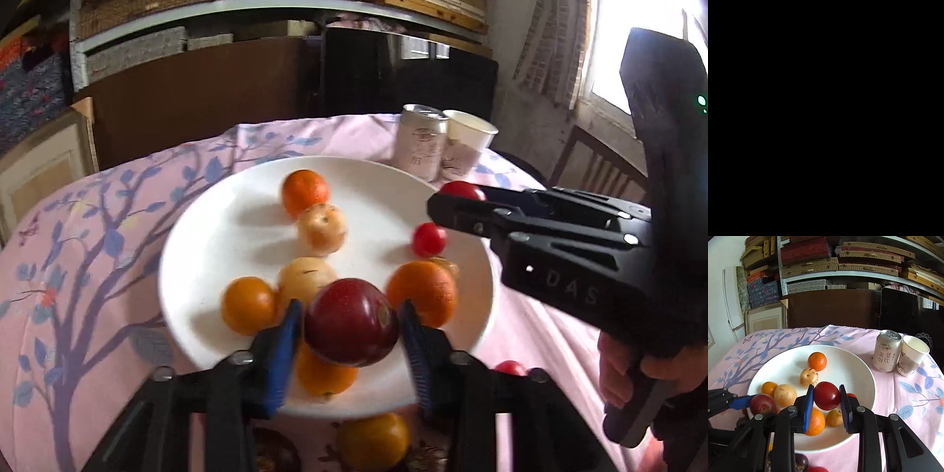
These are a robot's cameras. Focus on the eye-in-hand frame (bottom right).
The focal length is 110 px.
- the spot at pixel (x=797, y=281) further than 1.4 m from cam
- nope
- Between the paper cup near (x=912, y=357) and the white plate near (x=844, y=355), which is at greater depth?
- the white plate
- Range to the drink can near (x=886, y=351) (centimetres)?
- 21.9 cm
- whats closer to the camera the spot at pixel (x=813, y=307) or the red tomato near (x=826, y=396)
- the red tomato near (x=826, y=396)
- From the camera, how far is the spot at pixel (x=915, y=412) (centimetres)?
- 14.2 cm
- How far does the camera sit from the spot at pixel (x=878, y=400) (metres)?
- 0.189 m
